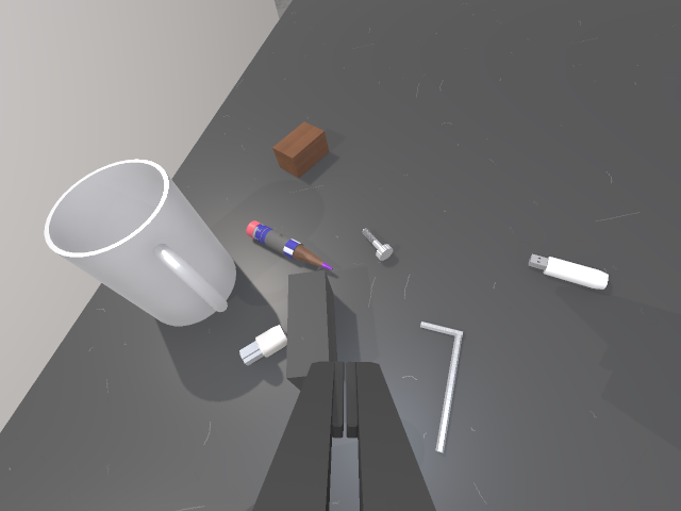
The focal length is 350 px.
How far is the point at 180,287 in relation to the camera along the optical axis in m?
0.256

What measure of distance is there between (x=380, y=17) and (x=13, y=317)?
721mm

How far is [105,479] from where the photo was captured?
0.239 m

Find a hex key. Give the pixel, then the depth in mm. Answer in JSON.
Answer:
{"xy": [449, 381], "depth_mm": 236}

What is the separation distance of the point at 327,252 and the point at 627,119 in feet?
1.086

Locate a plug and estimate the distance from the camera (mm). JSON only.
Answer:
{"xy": [264, 345], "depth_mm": 260}

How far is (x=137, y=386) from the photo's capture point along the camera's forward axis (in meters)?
0.272

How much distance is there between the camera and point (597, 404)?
220mm

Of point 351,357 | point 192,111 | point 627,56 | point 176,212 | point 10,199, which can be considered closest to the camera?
point 176,212

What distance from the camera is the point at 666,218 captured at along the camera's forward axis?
0.927ft

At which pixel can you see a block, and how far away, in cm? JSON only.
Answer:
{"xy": [310, 324], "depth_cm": 23.6}

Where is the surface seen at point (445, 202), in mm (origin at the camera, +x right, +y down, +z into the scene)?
(99, -50, 325)

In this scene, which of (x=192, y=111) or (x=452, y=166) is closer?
(x=452, y=166)

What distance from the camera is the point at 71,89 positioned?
55.2 centimetres

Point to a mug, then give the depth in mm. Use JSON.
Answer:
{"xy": [135, 258], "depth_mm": 217}

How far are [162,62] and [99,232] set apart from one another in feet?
2.023

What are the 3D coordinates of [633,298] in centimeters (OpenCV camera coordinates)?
(21.4, 3.1, 25.2)

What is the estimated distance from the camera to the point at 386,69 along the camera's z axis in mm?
460

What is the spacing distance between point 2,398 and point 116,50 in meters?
0.597

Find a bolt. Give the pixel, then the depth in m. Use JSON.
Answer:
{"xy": [377, 244], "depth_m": 0.299}

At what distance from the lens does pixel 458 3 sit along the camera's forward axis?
528mm

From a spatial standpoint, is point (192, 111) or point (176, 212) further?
point (192, 111)

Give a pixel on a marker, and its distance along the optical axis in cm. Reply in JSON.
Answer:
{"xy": [283, 244], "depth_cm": 30.7}
